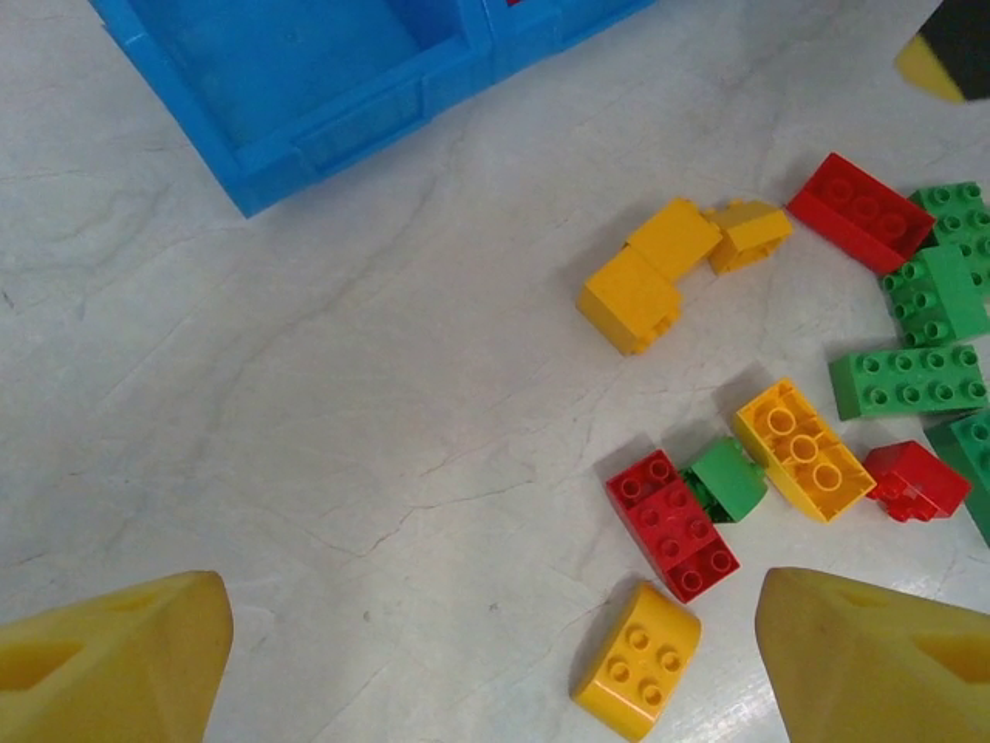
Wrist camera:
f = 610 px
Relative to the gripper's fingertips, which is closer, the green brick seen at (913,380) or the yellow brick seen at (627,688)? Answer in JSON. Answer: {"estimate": "yellow brick"}
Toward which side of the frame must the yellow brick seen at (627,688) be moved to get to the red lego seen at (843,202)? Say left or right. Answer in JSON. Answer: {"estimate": "right"}
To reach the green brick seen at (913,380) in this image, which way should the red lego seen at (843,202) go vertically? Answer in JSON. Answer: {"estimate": "down"}
